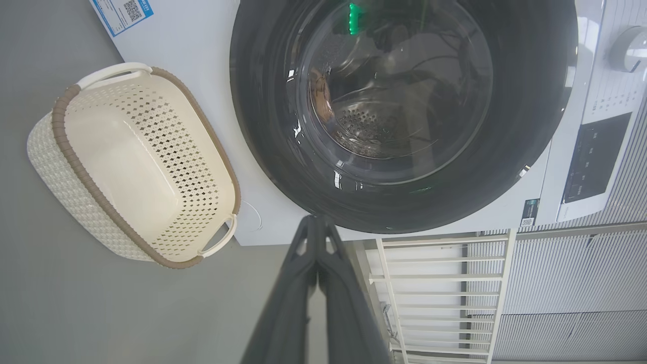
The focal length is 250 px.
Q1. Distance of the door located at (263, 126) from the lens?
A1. Maybe 15.4 inches.

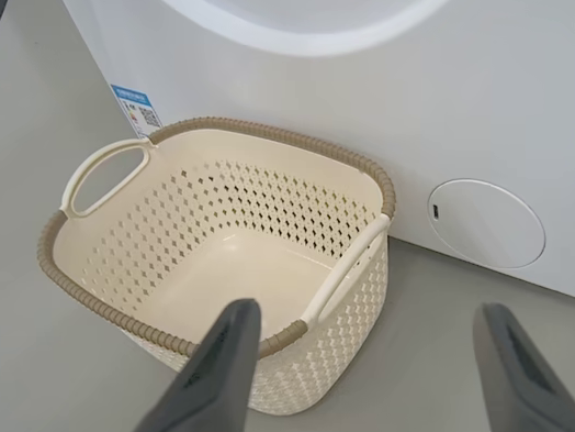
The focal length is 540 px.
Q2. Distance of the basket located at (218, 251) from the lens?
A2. Maybe 23.7 inches.

